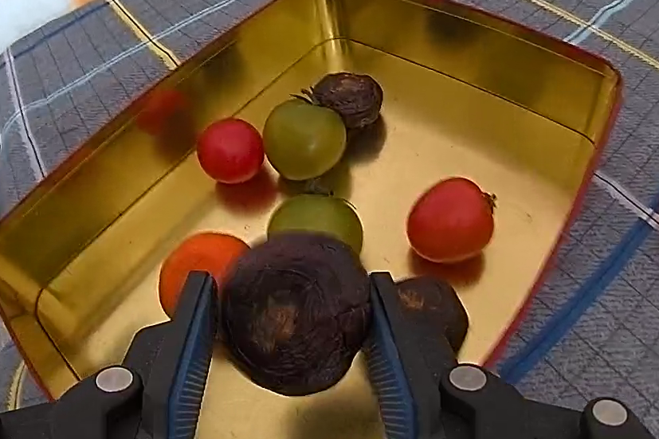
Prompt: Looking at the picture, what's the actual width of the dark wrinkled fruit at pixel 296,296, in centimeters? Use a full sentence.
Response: The real-world width of the dark wrinkled fruit at pixel 296,296 is close to 3.3 cm.

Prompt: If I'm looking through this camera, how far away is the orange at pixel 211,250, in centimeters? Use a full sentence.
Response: The orange at pixel 211,250 sits 17.3 cm from the camera.

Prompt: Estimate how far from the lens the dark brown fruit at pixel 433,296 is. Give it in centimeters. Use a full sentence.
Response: The camera is separated from the dark brown fruit at pixel 433,296 by 15.2 cm.

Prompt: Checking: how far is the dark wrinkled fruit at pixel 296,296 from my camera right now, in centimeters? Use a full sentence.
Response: The z-distance from the camera to the dark wrinkled fruit at pixel 296,296 is 10.0 cm.

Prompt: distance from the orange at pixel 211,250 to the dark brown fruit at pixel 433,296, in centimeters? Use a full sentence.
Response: The estimated distance from the dark brown fruit at pixel 433,296 to the orange at pixel 211,250 is 7.9 cm.

